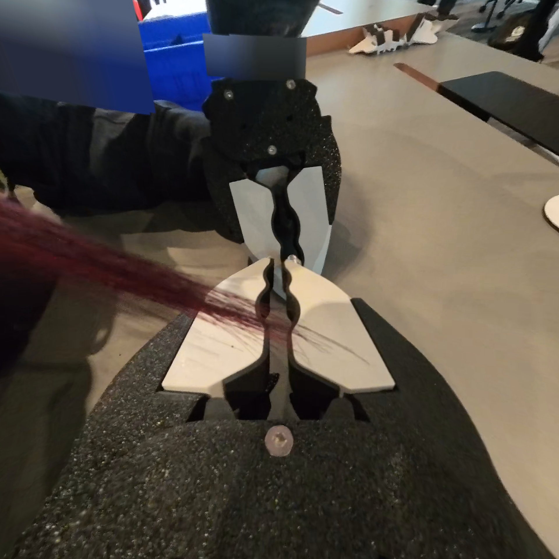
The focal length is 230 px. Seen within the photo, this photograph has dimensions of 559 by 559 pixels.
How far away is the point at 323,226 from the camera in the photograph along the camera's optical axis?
0.540 feet

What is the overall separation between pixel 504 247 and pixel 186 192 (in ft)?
0.96

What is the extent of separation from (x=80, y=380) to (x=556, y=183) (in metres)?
0.43

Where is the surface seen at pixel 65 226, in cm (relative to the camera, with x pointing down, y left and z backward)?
(-6.0, 24.2, -26.6)

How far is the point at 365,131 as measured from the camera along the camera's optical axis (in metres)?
0.31

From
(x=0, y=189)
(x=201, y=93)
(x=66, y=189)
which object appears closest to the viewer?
(x=0, y=189)

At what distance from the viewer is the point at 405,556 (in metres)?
0.04

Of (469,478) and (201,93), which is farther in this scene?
(201,93)

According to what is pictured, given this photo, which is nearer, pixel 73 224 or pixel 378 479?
pixel 378 479

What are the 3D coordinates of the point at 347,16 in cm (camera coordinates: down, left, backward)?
(-62.9, -16.3, -56.1)

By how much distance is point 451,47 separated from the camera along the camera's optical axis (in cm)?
45.2

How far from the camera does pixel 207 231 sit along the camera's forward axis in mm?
238

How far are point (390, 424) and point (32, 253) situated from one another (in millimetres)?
198

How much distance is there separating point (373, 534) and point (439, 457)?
0.88 inches

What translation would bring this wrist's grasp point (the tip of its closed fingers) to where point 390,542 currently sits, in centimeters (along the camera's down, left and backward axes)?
(5.1, -1.8, 10.6)

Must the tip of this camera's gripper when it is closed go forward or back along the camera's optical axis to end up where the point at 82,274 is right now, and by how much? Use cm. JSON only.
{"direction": "forward", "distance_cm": 8.2}

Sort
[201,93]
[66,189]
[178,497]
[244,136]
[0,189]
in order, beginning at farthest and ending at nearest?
[201,93] → [66,189] → [0,189] → [244,136] → [178,497]

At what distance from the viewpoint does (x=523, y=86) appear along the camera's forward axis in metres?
0.33

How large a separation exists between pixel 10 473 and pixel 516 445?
28.2 centimetres

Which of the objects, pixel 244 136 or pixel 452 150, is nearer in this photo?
pixel 244 136

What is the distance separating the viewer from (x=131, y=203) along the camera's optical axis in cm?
26.2

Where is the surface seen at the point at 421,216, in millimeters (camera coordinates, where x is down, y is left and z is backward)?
(-58, -132, -217)

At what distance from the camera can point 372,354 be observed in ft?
0.24

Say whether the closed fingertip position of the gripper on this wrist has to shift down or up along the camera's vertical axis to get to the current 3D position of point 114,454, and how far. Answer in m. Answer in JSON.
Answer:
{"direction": "down", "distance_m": 0.047}

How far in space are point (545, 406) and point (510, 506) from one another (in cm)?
13.6

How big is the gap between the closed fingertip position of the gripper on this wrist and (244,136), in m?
0.09

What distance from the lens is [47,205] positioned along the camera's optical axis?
0.28 metres
